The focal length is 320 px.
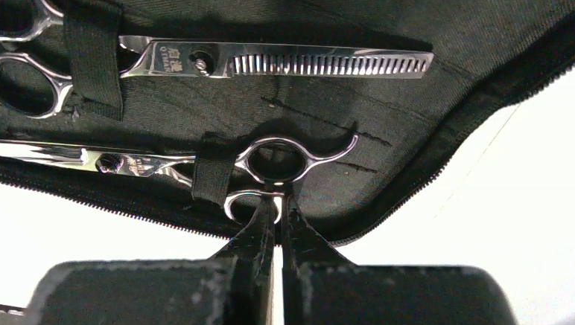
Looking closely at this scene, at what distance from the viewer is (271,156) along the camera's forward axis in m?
0.13

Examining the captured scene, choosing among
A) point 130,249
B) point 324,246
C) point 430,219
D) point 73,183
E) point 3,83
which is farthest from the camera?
point 130,249

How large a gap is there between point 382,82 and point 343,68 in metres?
0.02

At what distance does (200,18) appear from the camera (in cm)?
9.8

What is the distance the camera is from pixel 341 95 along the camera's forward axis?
11.2cm

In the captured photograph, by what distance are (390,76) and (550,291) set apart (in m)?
0.19

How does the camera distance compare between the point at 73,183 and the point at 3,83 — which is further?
the point at 73,183

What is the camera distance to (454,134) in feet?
0.39

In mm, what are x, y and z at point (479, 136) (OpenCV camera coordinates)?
(77, -10, 129)

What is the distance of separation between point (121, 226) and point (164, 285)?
6.21 inches

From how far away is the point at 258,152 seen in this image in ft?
0.42

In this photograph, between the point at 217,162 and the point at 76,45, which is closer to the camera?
the point at 76,45

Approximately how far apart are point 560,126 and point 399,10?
0.284 feet

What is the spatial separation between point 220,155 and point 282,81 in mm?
39

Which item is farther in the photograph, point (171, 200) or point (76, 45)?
point (171, 200)

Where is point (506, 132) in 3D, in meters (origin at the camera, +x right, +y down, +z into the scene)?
(0.087, -0.012, 0.127)

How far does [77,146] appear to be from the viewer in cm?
12.6

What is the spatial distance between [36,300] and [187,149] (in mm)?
98

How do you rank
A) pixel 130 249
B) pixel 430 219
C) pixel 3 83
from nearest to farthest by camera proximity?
pixel 3 83
pixel 430 219
pixel 130 249

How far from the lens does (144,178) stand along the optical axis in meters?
0.14

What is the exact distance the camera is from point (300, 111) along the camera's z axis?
117mm

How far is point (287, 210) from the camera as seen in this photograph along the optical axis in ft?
0.40

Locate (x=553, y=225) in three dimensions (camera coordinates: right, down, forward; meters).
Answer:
(0.132, 0.031, 0.159)
